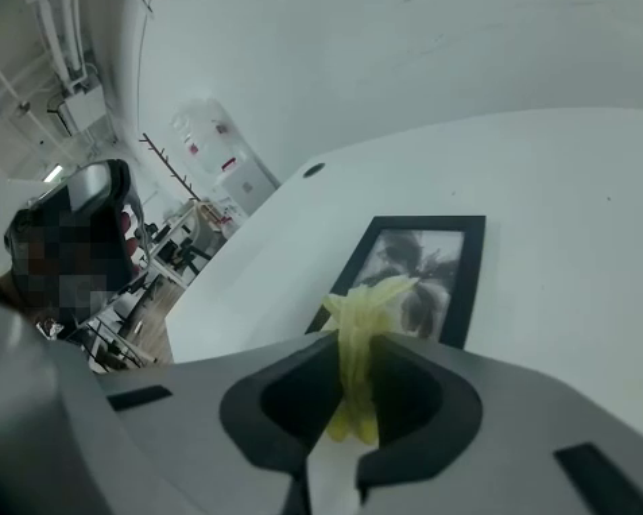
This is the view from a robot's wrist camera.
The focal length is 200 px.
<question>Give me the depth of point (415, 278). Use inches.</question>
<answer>About 5.8 inches.</answer>
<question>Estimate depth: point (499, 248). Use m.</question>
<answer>Point (499, 248) sits about 0.124 metres away.</answer>
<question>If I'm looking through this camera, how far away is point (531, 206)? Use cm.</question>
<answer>It's roughly 12.0 centimetres from the lens.</answer>
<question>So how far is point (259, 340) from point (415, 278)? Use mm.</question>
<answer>Somewhere around 173 millimetres.</answer>
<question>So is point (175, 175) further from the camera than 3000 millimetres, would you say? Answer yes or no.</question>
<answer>No</answer>
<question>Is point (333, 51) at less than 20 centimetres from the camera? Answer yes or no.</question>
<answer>No</answer>
